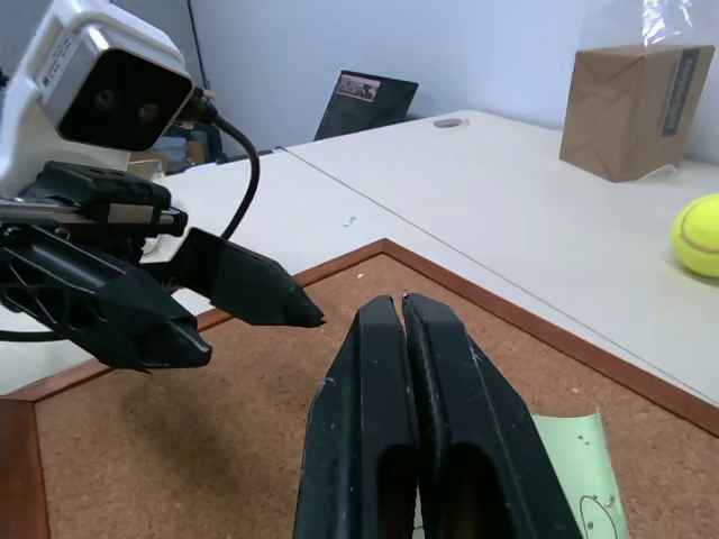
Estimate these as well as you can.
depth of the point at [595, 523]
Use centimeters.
In this image, the depth of the point at [595, 523] is roughly 17.3 centimeters.
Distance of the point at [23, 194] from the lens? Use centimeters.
The point at [23, 194] sits 15.5 centimeters from the camera.
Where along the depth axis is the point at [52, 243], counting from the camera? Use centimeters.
The z-distance from the camera to the point at [52, 243] is 13.3 centimeters.
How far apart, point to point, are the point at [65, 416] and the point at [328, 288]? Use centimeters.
The point at [65, 416] and the point at [328, 288] sit about 18.2 centimeters from each other.
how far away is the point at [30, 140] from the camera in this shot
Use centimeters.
In camera coordinates, the point at [30, 140] has a depth of 15.5 centimeters.
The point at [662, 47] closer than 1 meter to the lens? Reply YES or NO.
YES
